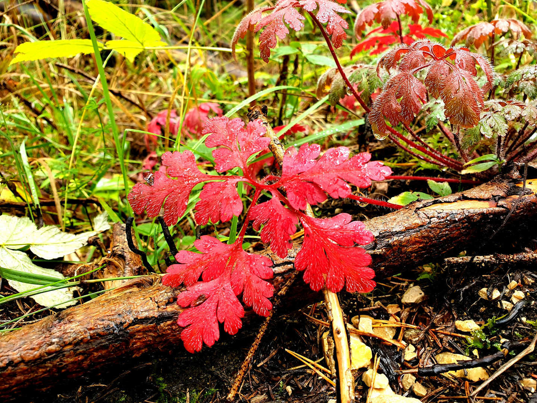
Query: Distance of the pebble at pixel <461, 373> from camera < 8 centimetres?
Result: No
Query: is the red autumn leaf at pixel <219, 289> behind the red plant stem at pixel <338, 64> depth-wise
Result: No
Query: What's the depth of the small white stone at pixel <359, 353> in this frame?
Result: 14.1 centimetres
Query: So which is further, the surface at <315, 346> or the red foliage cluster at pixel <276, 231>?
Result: The surface at <315, 346>
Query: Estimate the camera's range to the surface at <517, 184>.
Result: 16.3 centimetres
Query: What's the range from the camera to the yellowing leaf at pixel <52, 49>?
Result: 18.8 centimetres
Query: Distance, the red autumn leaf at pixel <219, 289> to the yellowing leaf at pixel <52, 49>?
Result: 14.6 centimetres
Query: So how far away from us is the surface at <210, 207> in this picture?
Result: 12.3 centimetres
